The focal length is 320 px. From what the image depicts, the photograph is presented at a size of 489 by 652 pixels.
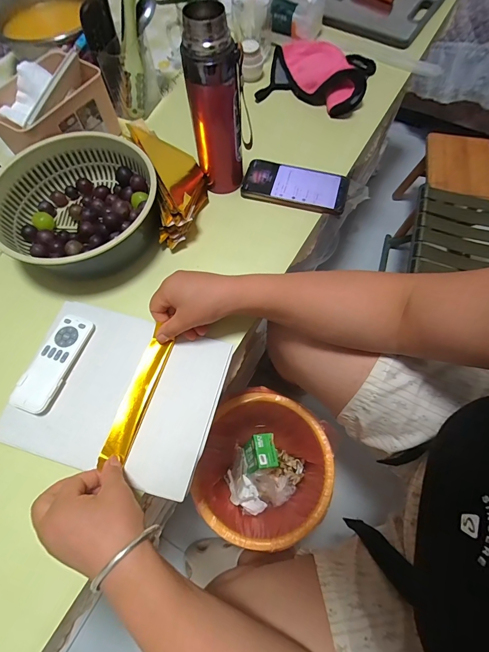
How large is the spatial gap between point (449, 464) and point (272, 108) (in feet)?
2.194

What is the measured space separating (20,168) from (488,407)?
0.679m

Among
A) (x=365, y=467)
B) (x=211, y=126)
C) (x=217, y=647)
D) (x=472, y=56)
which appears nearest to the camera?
(x=217, y=647)

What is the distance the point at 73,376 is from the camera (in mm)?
406

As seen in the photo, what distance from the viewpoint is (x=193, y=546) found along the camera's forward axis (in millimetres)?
728

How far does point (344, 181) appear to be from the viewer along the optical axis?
50.3 cm

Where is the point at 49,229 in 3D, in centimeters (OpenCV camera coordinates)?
(-29.5, -14.6, 48.4)

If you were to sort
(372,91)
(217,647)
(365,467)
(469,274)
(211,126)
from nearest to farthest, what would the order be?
1. (217,647)
2. (469,274)
3. (211,126)
4. (372,91)
5. (365,467)

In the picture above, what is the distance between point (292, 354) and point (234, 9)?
0.675m

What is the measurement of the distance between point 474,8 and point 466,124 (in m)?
0.328

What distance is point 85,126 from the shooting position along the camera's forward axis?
0.516 m

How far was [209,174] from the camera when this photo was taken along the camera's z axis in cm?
49.5

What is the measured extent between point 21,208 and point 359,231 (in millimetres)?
959

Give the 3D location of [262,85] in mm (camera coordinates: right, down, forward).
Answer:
(35, -468, 622)

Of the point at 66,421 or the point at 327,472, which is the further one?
the point at 327,472

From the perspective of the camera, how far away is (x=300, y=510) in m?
0.576

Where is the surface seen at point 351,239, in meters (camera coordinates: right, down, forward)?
(0.374, -0.302, 1.111)

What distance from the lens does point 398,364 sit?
40.4 cm

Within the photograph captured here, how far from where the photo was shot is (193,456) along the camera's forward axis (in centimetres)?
37.7

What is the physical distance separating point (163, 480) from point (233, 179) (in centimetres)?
43.9

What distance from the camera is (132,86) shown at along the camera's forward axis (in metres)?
0.555

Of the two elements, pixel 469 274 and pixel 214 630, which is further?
pixel 469 274
